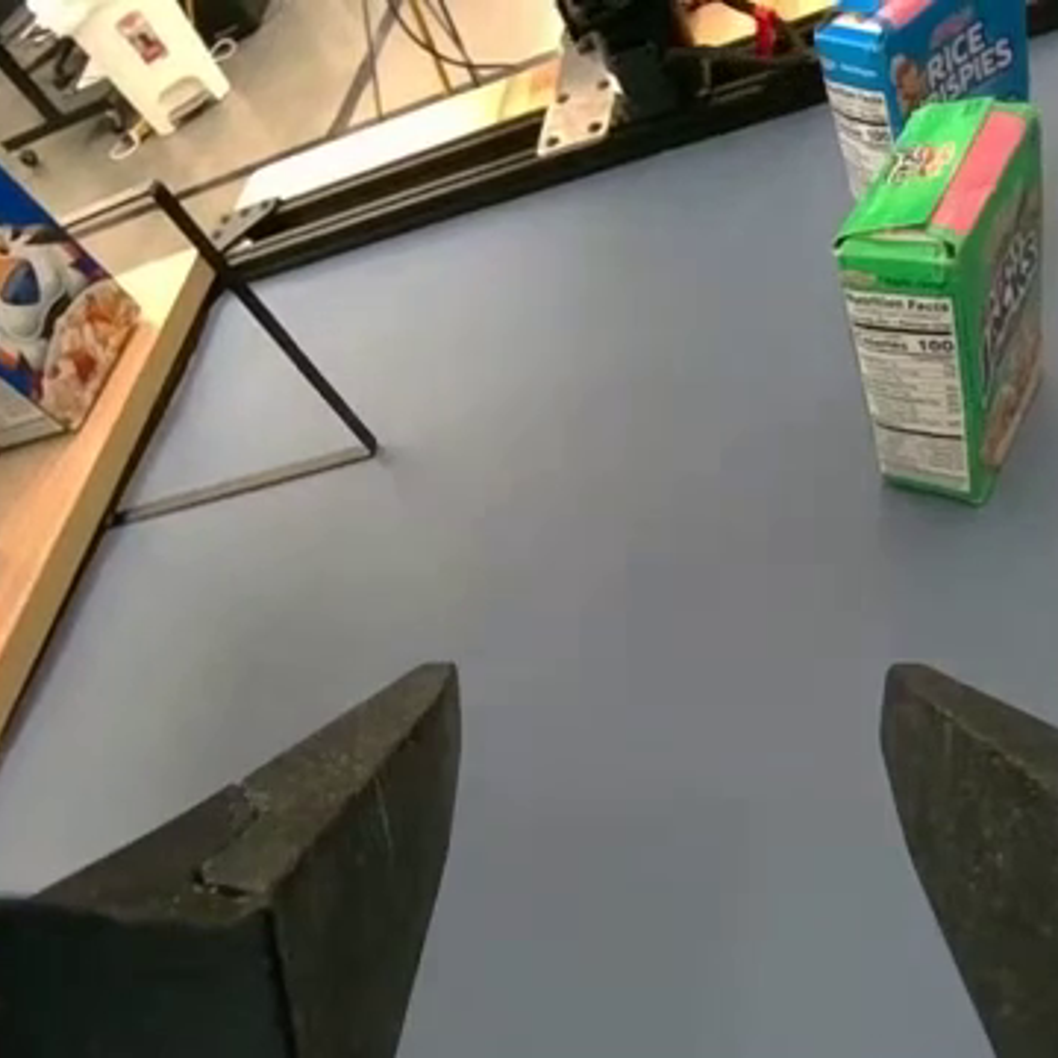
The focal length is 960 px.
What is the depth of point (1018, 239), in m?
0.308
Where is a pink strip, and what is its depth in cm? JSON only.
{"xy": [994, 145], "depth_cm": 29.0}
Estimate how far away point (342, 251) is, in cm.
68.7
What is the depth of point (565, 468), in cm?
46.3
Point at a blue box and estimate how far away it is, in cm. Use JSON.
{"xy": [915, 54], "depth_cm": 36.6}
